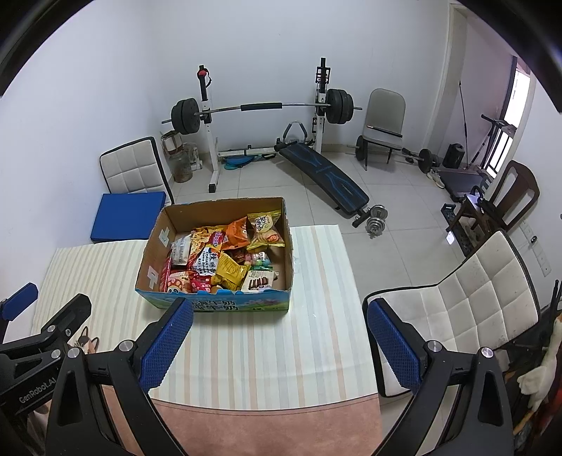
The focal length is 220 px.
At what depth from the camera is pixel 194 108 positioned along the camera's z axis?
5.048ft

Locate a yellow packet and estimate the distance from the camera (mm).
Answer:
(230,270), 489 mm

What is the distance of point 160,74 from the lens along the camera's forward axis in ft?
4.44

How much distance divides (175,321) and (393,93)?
2.44m

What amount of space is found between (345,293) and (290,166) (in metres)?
1.89

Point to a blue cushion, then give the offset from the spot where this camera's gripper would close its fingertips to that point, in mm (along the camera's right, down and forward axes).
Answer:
(128, 214), offset (-813, -165, 838)

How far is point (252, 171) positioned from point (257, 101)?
0.73 m

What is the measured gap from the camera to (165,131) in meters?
1.76

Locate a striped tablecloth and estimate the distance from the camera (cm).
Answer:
[316, 281], 52.7 cm

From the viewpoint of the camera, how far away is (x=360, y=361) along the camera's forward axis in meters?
0.40

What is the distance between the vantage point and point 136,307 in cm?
47.5

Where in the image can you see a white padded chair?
(467,309)

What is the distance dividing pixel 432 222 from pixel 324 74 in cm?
163.5

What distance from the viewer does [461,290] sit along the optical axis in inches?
25.36

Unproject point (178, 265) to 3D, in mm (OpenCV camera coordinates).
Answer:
(-260, 72, 519)

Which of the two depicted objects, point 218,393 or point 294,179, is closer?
point 218,393

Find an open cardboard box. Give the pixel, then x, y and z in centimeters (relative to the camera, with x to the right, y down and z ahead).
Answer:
[155,242], at (-32.1, 1.1, 49.9)

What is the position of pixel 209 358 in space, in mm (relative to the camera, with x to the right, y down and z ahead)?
(-152, 265, 408)

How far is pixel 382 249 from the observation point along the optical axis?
1482mm

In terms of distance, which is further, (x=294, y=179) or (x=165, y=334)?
(x=294, y=179)

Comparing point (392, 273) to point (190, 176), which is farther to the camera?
point (190, 176)

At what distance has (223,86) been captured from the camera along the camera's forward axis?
5.223 feet
